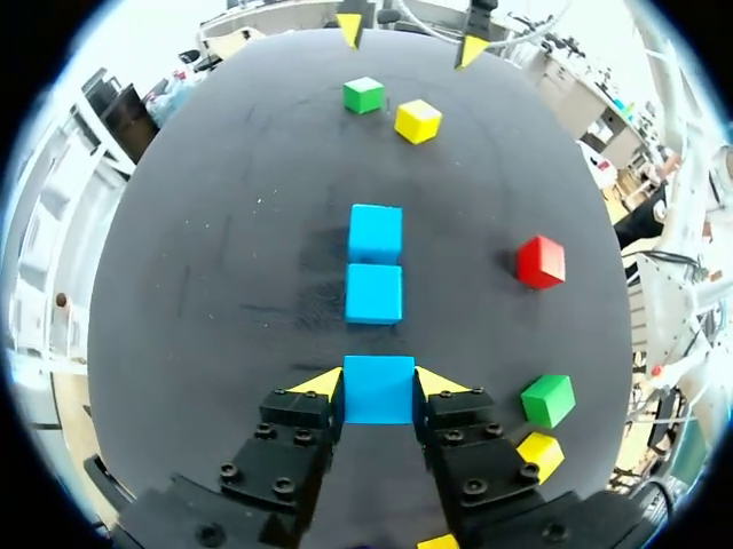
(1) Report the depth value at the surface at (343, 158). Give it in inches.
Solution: 7.5 inches
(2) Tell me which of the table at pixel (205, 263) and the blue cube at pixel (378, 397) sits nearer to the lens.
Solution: The blue cube
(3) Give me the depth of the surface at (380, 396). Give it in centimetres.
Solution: 9.6 centimetres
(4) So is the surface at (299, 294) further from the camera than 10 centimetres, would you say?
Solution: Yes
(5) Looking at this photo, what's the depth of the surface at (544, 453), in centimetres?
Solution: 10.8 centimetres
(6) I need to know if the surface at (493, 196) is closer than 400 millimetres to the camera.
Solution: Yes
